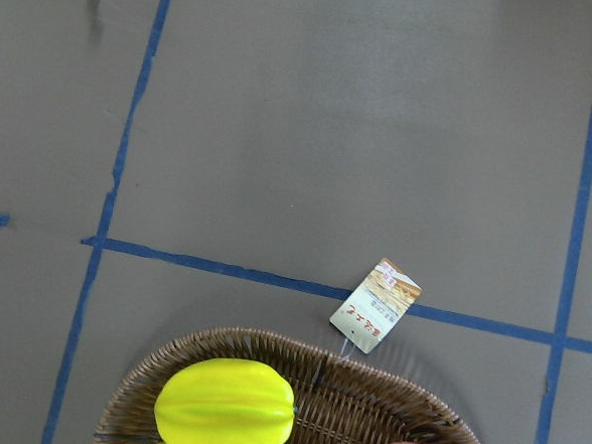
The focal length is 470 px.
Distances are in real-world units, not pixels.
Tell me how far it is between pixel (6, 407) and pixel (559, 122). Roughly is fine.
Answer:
Roughly 54 cm in a straight line.
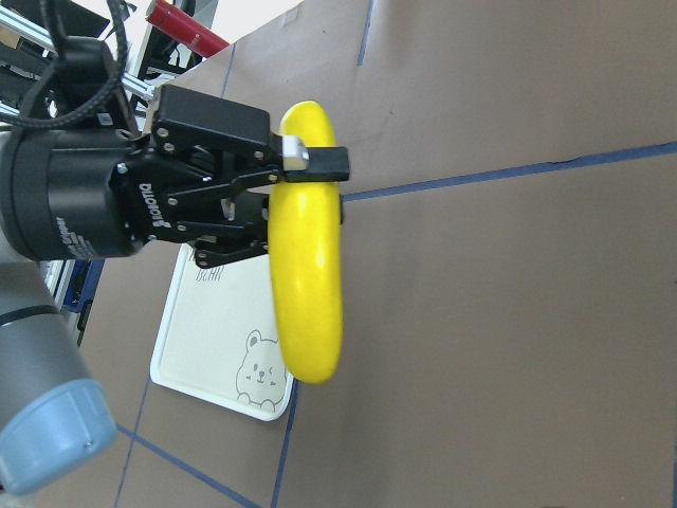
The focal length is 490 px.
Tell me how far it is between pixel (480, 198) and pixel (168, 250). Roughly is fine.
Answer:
Roughly 68 cm in a straight line.
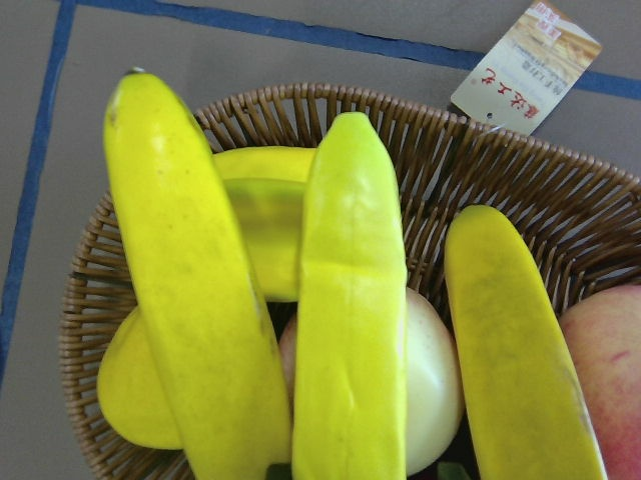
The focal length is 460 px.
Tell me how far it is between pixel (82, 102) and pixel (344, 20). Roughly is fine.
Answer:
Roughly 15 cm in a straight line.
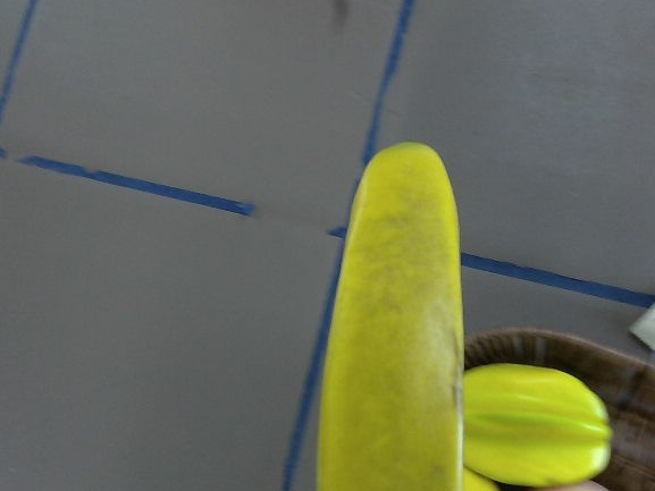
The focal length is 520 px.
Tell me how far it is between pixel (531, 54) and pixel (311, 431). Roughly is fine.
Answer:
Roughly 35 cm in a straight line.
